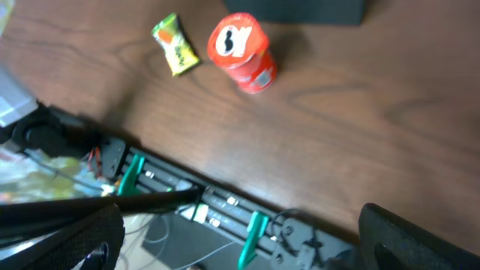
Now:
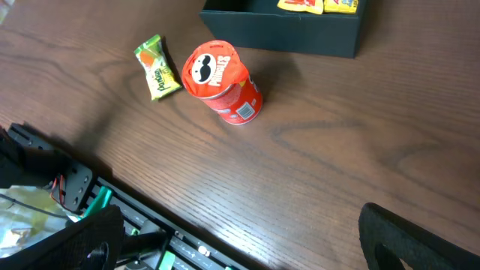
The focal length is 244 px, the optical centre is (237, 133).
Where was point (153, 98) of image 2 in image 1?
[174, 74]
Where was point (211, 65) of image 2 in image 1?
[233, 38]
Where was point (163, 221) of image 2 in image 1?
[193, 180]
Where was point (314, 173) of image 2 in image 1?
[326, 130]
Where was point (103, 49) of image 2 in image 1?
[120, 31]
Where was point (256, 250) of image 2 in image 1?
[278, 197]
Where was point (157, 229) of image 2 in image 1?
[189, 187]
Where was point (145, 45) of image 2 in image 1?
[162, 24]
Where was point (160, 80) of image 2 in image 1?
[179, 57]
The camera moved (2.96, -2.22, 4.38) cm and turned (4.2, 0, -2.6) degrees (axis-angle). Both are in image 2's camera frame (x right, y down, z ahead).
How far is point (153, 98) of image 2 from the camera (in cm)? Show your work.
In image 1: (174, 74)
Lens distortion: small
Corrected for the turn = (174, 74) rotated by (-4.2, 0, 2.6) degrees = (177, 90)
Parallax in x = 177 - 153 = 24 px
Pixels from centre = 177 - 237 = -60 px
Depth = (focal length · move right - pixels from centre · move ahead) / parallax = (244 · 2.96 - (-60) · 4.38) / 24 = (722.24 - (-262.8)) / 24 = 985.04 / 24 = 41.0 cm
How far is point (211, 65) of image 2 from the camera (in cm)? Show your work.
In image 1: (233, 38)
Lens distortion: small
Corrected for the turn = (233, 38) rotated by (-4.2, 0, 2.6) degrees = (237, 58)
Parallax in x = 237 - 211 = 26 px
Pixels from centre = 237 - 237 = 0 px
Depth = (focal length · move right - pixels from centre · move ahead) / parallax = (244 · 2.96 - 0 · 4.38) / 26 = (722.24 - 0) / 26 = 722.24 / 26 = 27.8 cm
